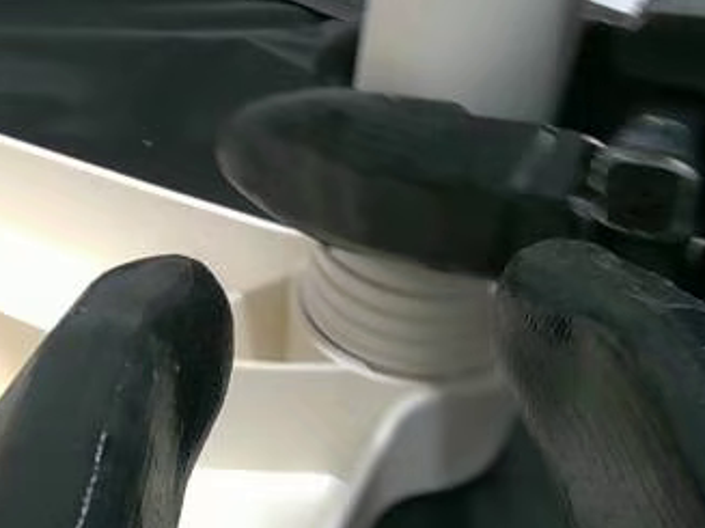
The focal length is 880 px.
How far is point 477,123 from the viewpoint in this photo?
0.394ft

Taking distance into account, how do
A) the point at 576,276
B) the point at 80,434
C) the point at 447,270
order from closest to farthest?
the point at 80,434 < the point at 576,276 < the point at 447,270

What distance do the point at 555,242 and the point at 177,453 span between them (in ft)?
0.170

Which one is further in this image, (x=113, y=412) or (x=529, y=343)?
(x=529, y=343)

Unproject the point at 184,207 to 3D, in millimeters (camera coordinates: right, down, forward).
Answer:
(-38, -13, 195)

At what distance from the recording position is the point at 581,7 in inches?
5.29

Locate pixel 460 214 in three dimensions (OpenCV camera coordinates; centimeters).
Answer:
(1.4, -0.7, 11.7)

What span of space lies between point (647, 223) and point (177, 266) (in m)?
0.059

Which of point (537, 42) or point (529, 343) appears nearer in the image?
point (529, 343)

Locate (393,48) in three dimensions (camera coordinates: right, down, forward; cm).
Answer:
(0.6, -3.3, 13.3)

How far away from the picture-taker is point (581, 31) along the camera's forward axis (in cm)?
14.0

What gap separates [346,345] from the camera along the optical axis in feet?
0.495

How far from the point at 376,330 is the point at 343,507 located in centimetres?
3.0

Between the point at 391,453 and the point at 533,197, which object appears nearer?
the point at 533,197

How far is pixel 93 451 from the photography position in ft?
0.202

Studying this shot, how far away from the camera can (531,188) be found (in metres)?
0.113

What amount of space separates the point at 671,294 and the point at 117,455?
50mm

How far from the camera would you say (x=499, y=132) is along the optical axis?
0.118m

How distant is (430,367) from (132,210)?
86 millimetres

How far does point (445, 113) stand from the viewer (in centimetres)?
12.3

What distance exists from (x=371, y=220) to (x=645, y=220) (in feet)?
0.119

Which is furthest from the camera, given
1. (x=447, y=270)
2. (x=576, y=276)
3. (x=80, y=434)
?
(x=447, y=270)

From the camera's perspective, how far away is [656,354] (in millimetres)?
71
